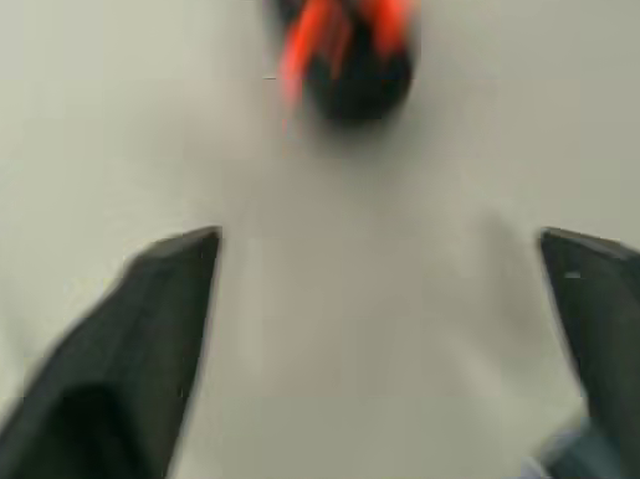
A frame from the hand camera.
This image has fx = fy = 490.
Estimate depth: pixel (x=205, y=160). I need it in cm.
14.1 centimetres
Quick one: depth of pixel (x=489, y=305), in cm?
13.1 centimetres
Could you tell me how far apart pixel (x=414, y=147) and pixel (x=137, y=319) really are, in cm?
9.5 centimetres
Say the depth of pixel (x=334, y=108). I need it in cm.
12.9 centimetres
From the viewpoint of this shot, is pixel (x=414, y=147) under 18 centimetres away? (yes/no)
yes
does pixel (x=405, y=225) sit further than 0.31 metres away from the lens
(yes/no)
no
